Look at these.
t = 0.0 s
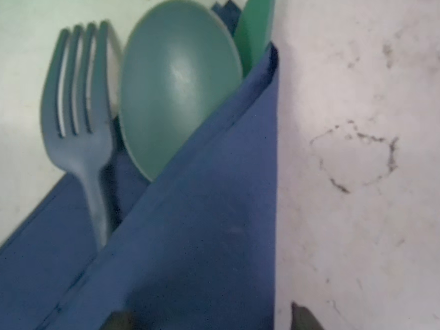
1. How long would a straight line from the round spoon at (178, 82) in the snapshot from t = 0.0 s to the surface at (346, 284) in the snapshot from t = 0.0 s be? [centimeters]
about 7.7 centimetres
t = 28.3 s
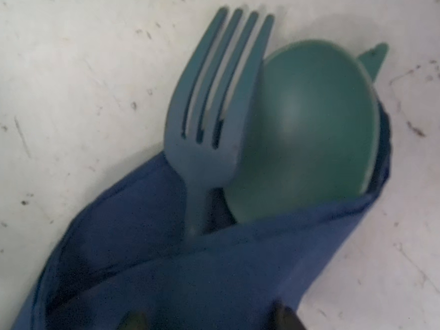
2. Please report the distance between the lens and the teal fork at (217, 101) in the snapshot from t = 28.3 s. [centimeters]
about 8.9 centimetres
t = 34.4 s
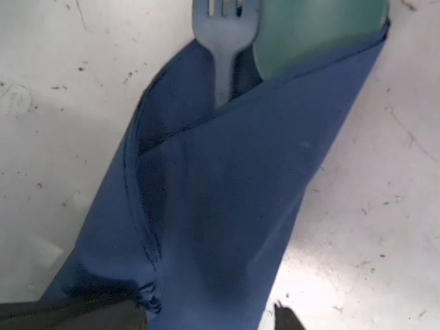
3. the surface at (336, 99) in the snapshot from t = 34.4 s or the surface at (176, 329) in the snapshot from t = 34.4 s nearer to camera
the surface at (336, 99) in the snapshot from t = 34.4 s
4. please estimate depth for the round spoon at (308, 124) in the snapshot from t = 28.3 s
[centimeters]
about 8.9 centimetres
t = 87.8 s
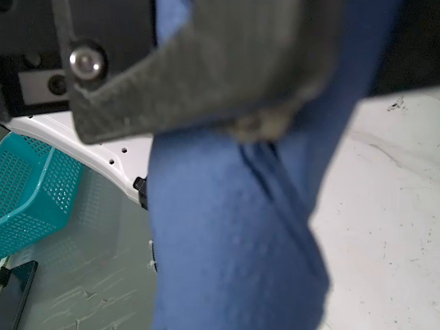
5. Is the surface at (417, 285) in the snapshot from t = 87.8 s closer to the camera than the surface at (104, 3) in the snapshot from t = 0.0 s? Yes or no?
no
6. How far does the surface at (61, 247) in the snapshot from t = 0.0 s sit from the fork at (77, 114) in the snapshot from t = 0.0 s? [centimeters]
about 4.4 centimetres
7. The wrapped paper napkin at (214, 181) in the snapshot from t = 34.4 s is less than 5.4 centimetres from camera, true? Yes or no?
no
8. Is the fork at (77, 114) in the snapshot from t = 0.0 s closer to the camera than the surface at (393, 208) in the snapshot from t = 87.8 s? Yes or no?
yes
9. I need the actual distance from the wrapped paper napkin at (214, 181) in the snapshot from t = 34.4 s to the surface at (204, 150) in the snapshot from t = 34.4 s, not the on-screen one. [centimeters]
about 1.2 centimetres
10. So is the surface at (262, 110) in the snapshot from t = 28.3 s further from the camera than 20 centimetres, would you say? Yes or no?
no
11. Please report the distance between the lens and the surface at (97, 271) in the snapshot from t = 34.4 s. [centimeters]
about 13.6 centimetres
